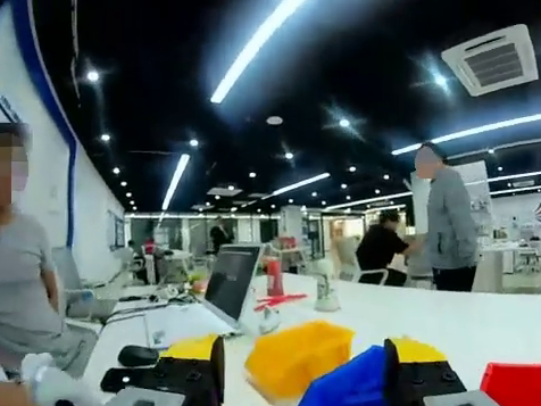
Input: Give the range difference of the mouse seen at (138,355) relative to the yellow bin seen at (298,356).
[A] 0.3 ft
[B] 0.5 ft
[C] 0.2 ft
Output: [C] 0.2 ft
Input: Calculate the distance from the mouse seen at (138,355) to the laptop seen at (224,282).
[A] 0.8 ft
[B] 1.3 ft
[C] 2.3 ft
[D] 0.4 ft
Output: [B] 1.3 ft
Input: What's the camera's distance to the laptop seen at (224,282)?
[A] 3.9 ft
[B] 6.1 ft
[C] 2.5 ft
[D] 9.7 ft
Output: [C] 2.5 ft
Input: What's the depth to the surface at (376,72)?
[A] 7.1 ft
[B] 4.1 ft
Output: [A] 7.1 ft
Input: What depth does the camera see the surface at (368,350) at?
[A] 0.3 ft
[B] 0.9 ft
[C] 0.4 ft
[D] 0.6 ft
Output: [B] 0.9 ft
